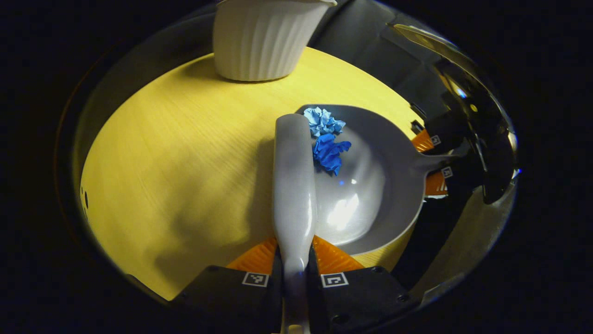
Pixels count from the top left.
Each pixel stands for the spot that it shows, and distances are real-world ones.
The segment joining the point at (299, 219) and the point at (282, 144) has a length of 67mm.
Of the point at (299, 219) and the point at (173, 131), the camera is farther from the point at (173, 131).
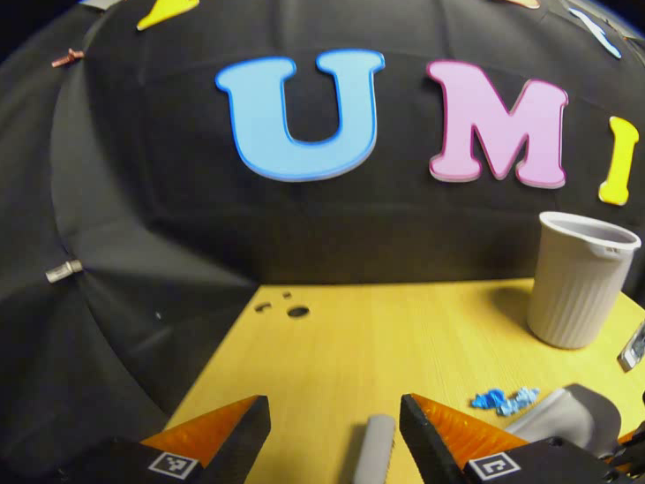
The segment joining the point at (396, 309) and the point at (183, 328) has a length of 525mm.
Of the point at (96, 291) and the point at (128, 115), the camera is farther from the point at (96, 291).
